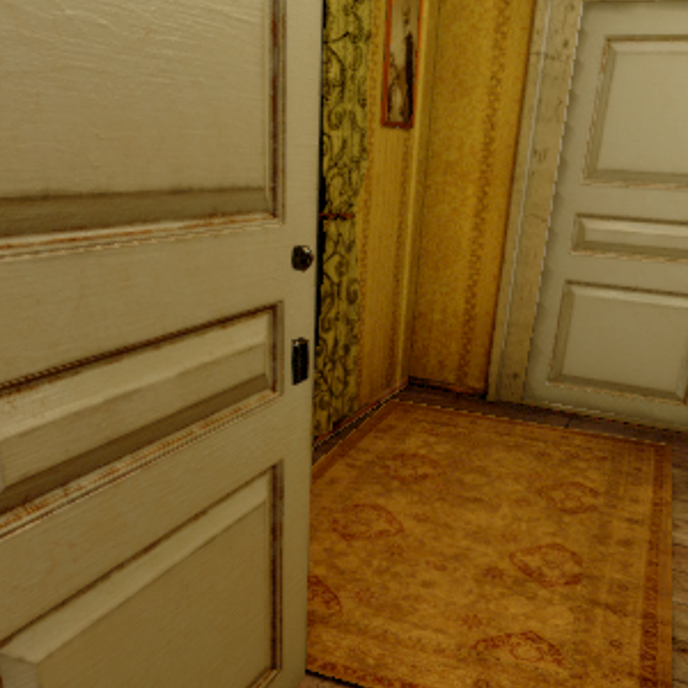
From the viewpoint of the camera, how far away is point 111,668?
47.8 inches

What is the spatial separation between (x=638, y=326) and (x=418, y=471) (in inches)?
68.2

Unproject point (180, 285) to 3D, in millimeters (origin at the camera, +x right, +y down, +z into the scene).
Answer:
(-277, -85, 1294)

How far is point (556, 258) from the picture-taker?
178 inches

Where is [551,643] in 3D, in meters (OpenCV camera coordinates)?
(0.67, 0.97, 2.22)

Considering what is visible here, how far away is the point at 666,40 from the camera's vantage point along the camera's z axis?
413 cm

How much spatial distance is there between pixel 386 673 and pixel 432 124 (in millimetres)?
3447

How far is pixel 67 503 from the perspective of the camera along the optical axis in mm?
1100

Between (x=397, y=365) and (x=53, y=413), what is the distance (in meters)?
3.80

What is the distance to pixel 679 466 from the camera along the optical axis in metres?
3.79

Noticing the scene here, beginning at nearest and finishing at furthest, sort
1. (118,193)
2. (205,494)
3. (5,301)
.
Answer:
(5,301), (118,193), (205,494)

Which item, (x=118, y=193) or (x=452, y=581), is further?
(x=452, y=581)

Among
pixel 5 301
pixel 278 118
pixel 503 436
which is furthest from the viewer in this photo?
pixel 503 436

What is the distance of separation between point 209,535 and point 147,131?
75cm

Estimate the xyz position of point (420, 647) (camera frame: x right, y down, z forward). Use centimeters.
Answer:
(24, 96, 217)

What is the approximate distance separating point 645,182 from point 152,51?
3.66 m

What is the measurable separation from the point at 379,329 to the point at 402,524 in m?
1.64

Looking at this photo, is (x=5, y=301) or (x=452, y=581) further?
(x=452, y=581)

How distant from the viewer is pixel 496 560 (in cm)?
272

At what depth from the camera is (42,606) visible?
1061mm

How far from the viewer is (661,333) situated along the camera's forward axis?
4322 millimetres

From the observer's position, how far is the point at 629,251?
14.3 feet

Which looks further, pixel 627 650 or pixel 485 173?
pixel 485 173
